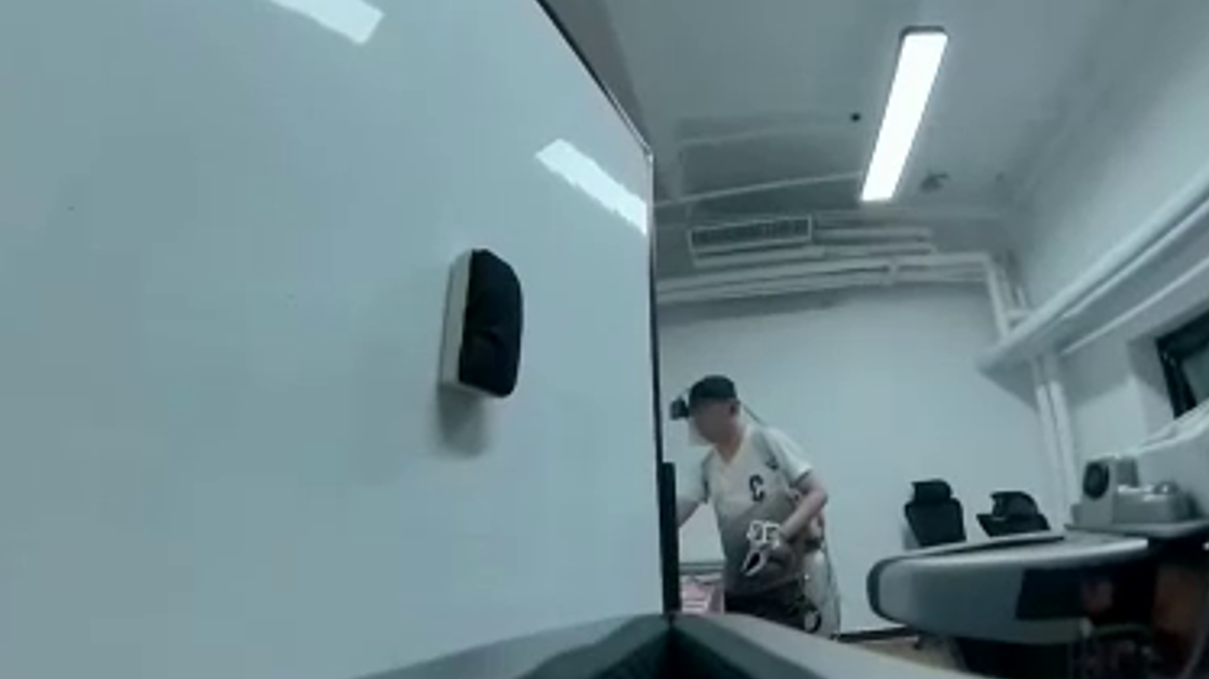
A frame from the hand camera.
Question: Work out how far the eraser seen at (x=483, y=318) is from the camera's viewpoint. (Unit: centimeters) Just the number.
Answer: 34

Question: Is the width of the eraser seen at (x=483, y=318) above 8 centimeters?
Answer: No.

